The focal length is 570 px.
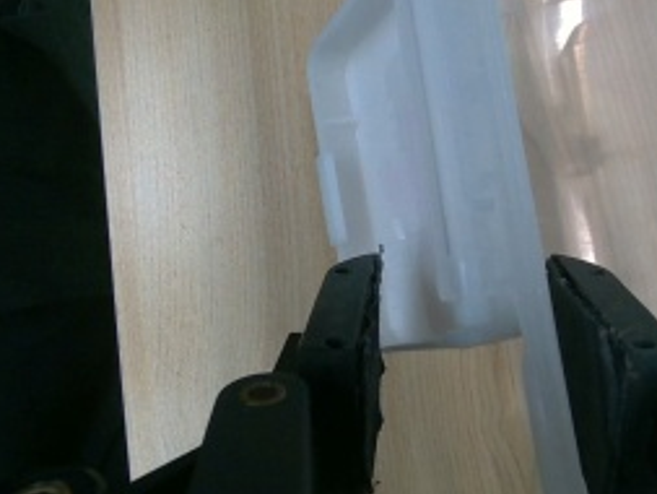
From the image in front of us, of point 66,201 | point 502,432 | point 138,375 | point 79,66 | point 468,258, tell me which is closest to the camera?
point 468,258

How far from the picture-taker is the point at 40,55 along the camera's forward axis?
274mm

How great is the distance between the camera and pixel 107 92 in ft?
0.65

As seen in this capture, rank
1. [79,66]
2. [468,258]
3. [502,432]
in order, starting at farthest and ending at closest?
[79,66]
[502,432]
[468,258]

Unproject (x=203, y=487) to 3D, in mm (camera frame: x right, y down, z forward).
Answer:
(-11, 22, 54)

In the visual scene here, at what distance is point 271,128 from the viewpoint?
184 millimetres

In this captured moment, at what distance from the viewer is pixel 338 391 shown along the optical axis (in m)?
0.07

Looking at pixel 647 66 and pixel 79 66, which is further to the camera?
pixel 79 66

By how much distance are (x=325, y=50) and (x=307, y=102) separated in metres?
0.08

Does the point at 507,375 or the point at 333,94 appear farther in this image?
the point at 507,375

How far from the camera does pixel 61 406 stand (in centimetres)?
22.8

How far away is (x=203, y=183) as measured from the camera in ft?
0.61

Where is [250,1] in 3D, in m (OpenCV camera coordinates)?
(-0.024, -0.079, 0.190)

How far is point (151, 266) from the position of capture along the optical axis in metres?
0.19

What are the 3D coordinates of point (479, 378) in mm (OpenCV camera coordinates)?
(44, 39, 160)

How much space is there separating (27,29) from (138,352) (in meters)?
0.20

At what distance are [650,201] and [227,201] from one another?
12.9 centimetres

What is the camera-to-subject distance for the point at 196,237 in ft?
0.61

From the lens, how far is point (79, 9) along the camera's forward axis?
29.6 cm

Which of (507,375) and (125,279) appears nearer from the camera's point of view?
(507,375)

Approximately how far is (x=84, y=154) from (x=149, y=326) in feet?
0.34

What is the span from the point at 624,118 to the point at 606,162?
15 mm

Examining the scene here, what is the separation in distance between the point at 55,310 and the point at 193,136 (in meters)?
0.09
